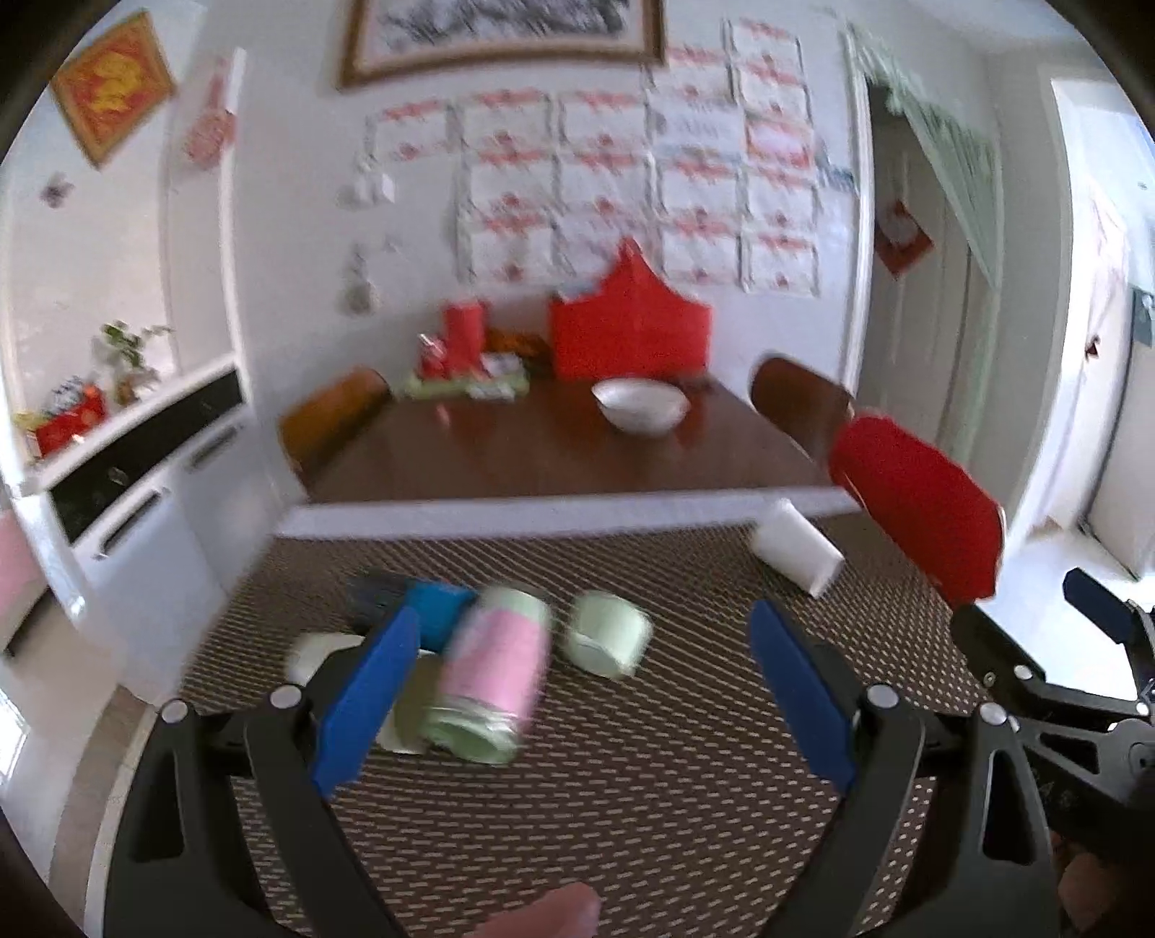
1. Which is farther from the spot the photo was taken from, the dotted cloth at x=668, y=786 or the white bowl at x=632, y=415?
The white bowl.
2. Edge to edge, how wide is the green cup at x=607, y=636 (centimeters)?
6.5 cm.
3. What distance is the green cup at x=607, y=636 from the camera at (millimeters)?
331 mm.
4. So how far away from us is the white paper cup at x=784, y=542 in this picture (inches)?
17.0 in.
